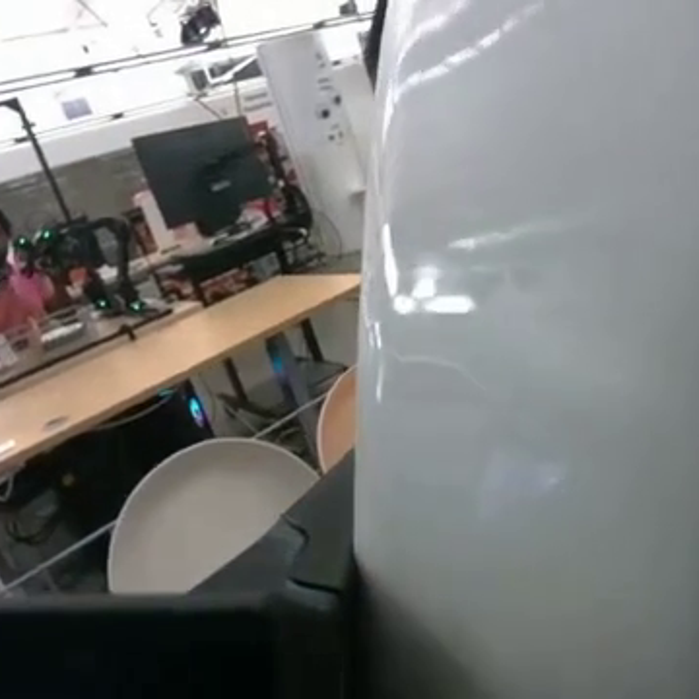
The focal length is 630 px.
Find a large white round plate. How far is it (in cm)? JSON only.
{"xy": [222, 488], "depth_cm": 54.5}
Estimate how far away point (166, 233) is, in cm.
321.0
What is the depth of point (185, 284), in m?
3.11
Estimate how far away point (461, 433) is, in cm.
6.7
